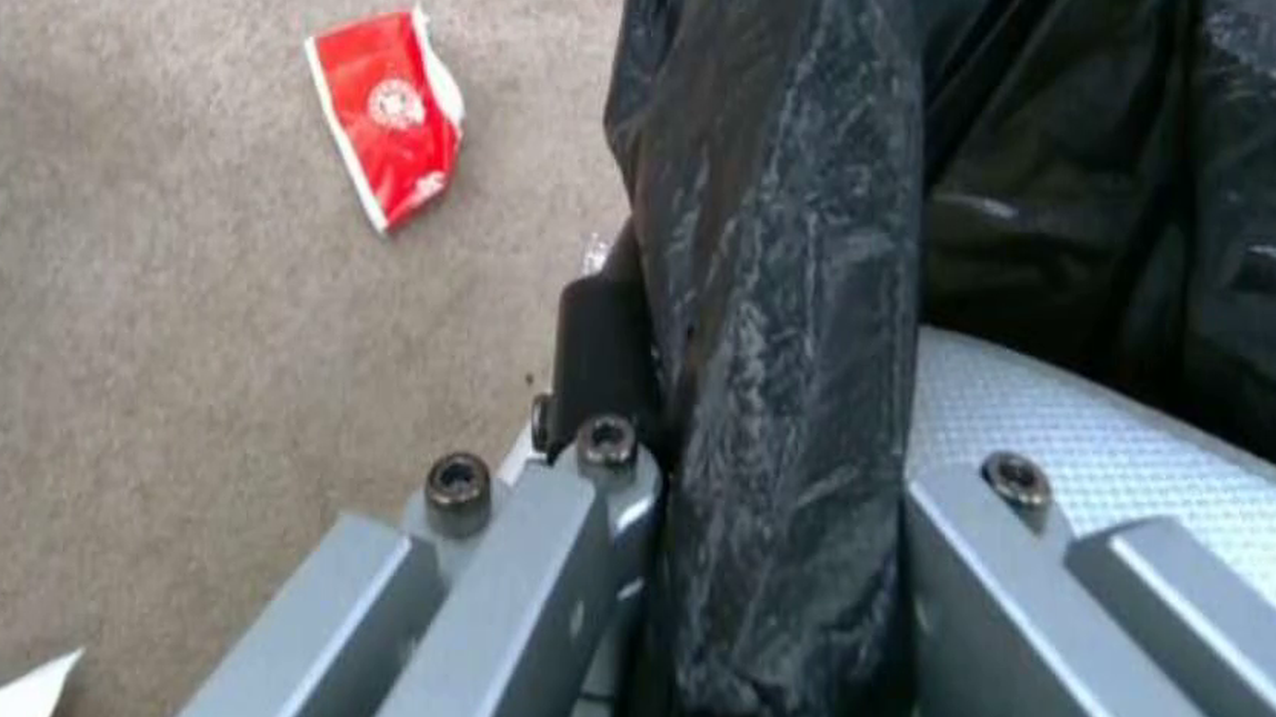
Prompt: Set the gripper width for the crushed red can: how wide is it?
A: 16.3 centimetres B: 3.7 centimetres C: 9.9 centimetres D: 6.1 centimetres
Response: C

